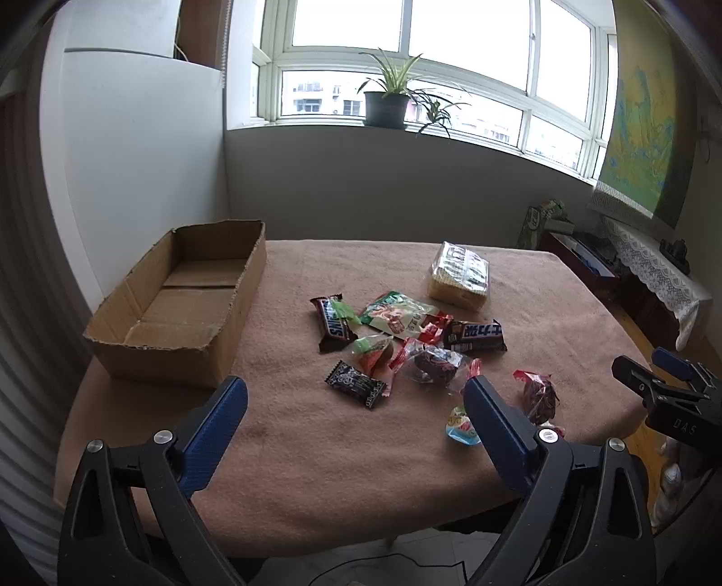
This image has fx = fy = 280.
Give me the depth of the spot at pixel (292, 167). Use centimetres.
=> The spot at pixel (292, 167) sits about 76 cm away.
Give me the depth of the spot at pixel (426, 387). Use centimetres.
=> The spot at pixel (426, 387) sits about 25 cm away.
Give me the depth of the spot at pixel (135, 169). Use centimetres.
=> The spot at pixel (135, 169) sits about 30 cm away.
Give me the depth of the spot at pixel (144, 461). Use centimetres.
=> The spot at pixel (144, 461) sits about 5 cm away.
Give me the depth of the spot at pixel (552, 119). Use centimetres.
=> The spot at pixel (552, 119) sits about 124 cm away.
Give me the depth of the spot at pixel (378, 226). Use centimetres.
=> The spot at pixel (378, 226) sits about 91 cm away.
